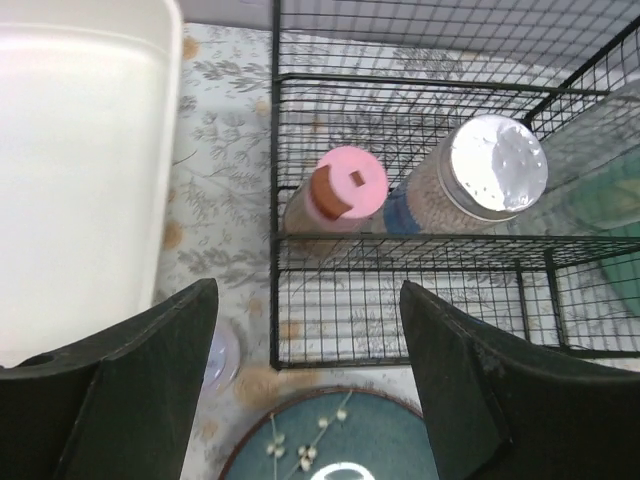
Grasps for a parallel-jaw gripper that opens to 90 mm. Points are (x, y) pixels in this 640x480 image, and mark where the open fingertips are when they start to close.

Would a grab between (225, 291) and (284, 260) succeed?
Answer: No

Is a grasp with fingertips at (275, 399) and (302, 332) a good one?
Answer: Yes

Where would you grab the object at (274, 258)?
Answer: [[277, 385], [308, 344]]

